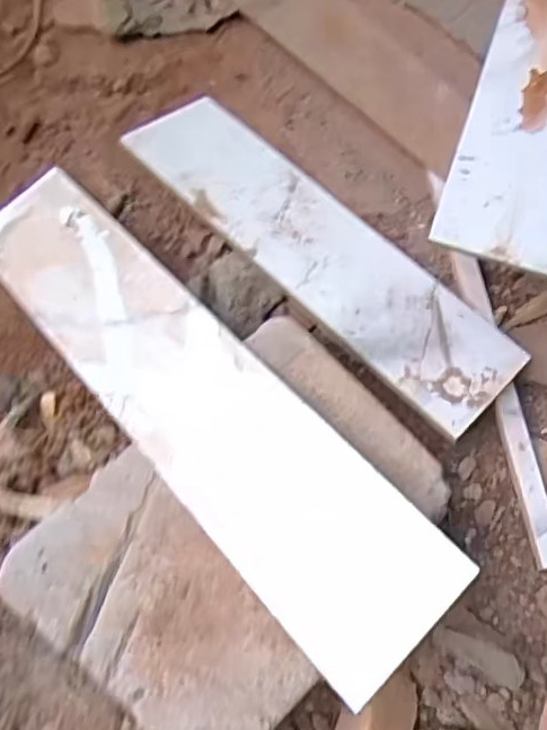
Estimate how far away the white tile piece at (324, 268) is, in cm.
54.4
